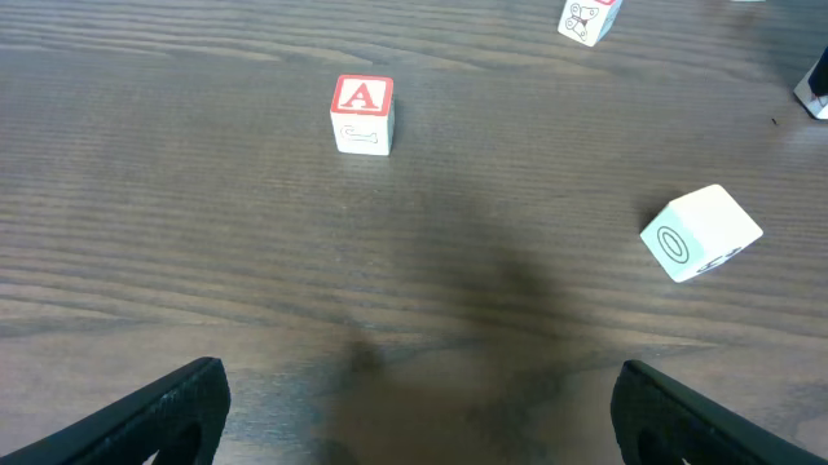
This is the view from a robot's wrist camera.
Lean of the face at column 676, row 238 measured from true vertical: 1°
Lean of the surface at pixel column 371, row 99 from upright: 86°
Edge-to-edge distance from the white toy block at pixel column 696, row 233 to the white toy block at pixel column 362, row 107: 135 millimeters
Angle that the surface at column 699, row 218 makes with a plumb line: 87°
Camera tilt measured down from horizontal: 60°
